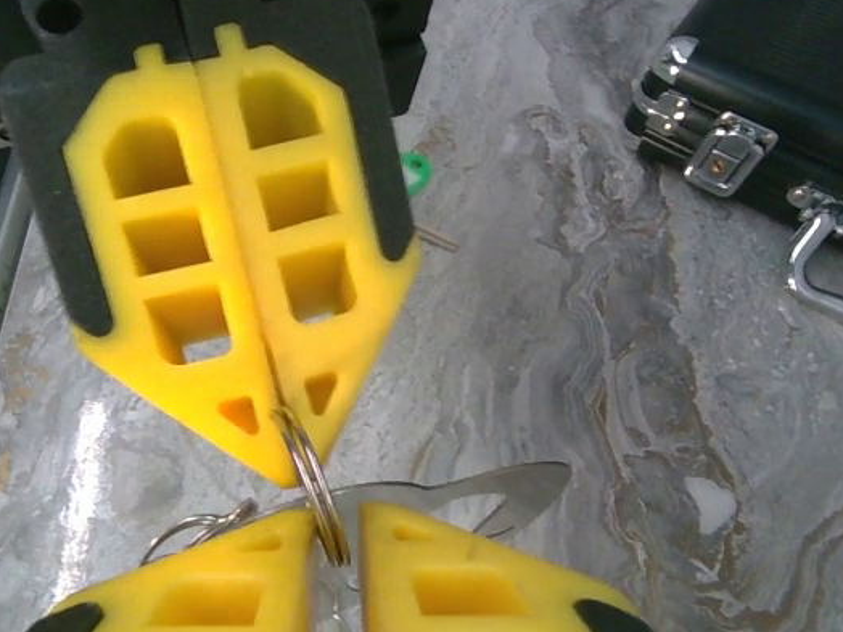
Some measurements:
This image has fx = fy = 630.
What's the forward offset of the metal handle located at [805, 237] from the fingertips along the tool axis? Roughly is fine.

8 inches.

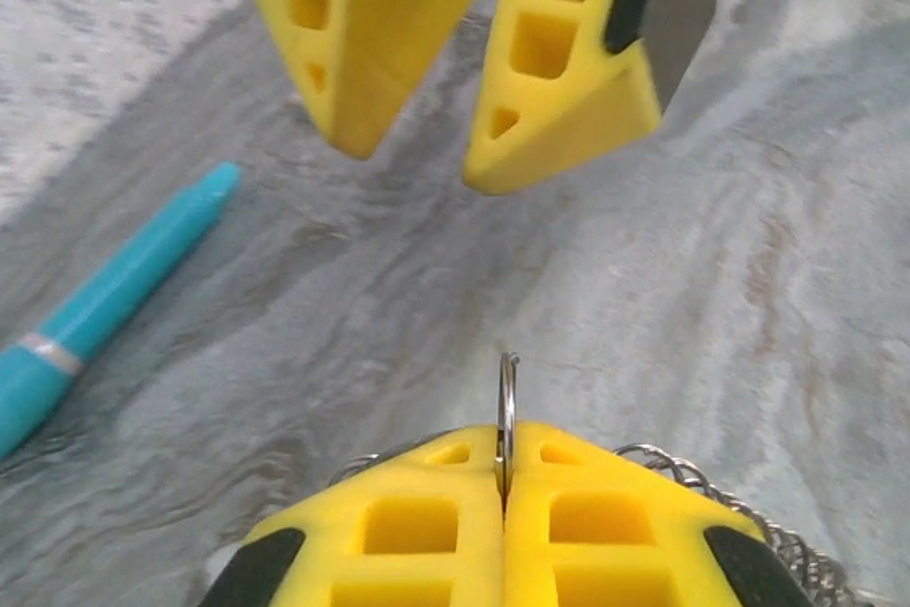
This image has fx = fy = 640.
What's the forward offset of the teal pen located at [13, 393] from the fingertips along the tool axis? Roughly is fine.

8 inches.

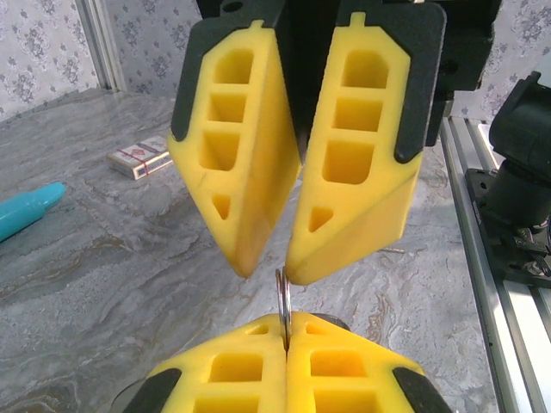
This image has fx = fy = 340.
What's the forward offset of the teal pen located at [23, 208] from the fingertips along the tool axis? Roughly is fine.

9 inches.

